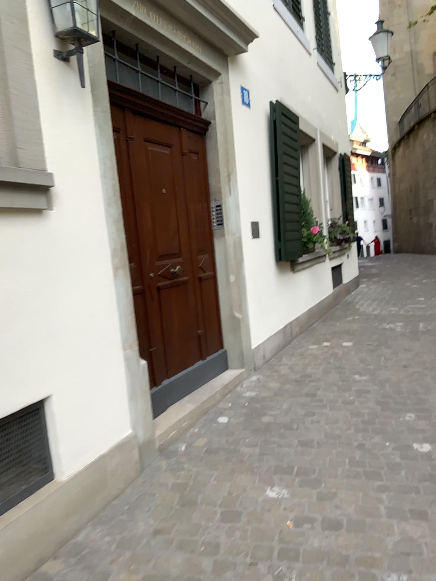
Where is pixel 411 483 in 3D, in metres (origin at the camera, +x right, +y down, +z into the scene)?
(0.89, 0.91, 2.23)

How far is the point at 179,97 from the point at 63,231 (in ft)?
5.99

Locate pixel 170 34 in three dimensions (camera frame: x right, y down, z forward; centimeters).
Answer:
(-30, -158, 309)

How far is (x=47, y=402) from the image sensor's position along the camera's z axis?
1987 mm

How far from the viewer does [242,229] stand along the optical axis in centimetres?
403

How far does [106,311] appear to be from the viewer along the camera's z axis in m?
2.40

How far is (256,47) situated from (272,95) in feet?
1.72

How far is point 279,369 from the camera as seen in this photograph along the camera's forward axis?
4.04 m

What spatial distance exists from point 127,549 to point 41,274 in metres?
1.13

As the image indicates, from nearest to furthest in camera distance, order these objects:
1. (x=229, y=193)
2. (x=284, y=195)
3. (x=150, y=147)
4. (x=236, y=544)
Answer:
(x=236, y=544), (x=150, y=147), (x=229, y=193), (x=284, y=195)

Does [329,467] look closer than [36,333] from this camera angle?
No

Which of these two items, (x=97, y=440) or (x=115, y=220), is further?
(x=115, y=220)

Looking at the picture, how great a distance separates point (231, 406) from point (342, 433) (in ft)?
2.64

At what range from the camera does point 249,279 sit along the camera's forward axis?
13.4 ft

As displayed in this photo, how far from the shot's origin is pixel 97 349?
231cm

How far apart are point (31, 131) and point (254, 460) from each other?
6.22 feet

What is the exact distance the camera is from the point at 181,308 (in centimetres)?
343

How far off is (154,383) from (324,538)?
1400mm

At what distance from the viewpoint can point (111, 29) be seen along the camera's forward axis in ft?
8.73

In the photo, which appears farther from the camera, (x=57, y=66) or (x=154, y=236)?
(x=154, y=236)

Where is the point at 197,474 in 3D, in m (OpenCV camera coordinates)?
(-0.10, 0.96, 2.45)

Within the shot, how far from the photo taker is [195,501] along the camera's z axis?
7.23ft

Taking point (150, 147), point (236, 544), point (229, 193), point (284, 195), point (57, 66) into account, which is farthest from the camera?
point (284, 195)
